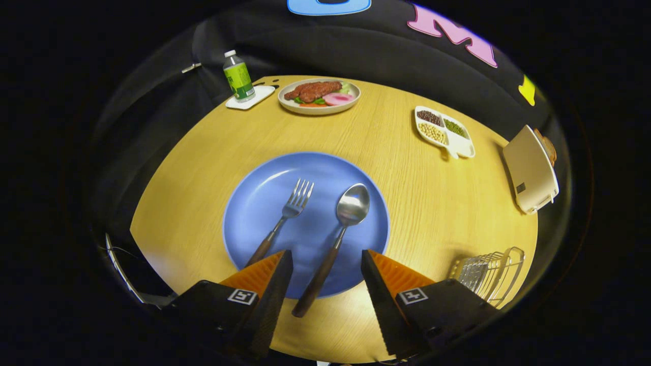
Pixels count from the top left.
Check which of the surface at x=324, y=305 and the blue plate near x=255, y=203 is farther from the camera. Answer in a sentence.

Between the surface at x=324, y=305 and the blue plate near x=255, y=203, the one lying at greater depth is the blue plate near x=255, y=203.

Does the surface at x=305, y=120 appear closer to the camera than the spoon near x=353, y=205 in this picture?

nope

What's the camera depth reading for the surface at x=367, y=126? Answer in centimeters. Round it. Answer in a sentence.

From the viewpoint of this photo, the surface at x=367, y=126 is 31 cm away.

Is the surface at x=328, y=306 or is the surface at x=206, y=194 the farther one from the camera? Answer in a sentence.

As for the surface at x=328, y=306 and the surface at x=206, y=194, the farther away is the surface at x=206, y=194.

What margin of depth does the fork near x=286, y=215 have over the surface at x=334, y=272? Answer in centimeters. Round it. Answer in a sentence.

Taking the surface at x=334, y=272 as the reference, the fork near x=286, y=215 is farther away by 4 cm.

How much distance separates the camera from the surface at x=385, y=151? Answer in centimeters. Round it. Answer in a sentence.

Measured from the camera, the surface at x=385, y=151 is 27 cm away.

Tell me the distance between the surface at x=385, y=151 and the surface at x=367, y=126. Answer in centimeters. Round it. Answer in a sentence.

The 3D distance between the surface at x=385, y=151 and the surface at x=367, y=126 comes to 8 cm.

